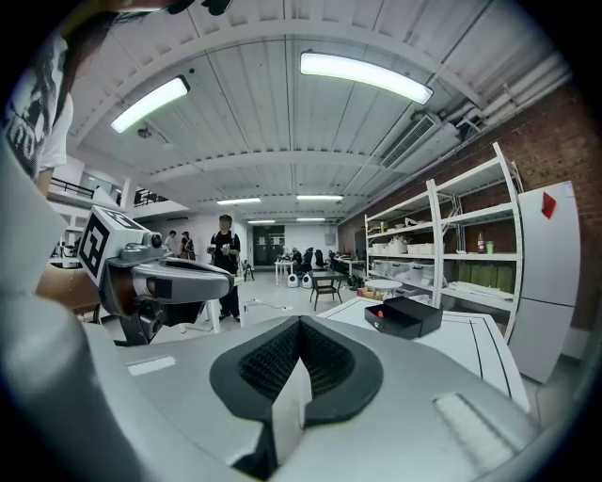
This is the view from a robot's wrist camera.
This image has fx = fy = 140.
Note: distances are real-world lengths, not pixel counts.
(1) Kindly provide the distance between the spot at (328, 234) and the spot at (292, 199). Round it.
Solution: 2.4 m.
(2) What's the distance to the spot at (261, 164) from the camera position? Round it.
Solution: 2.4 m.
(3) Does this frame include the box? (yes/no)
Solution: Yes.
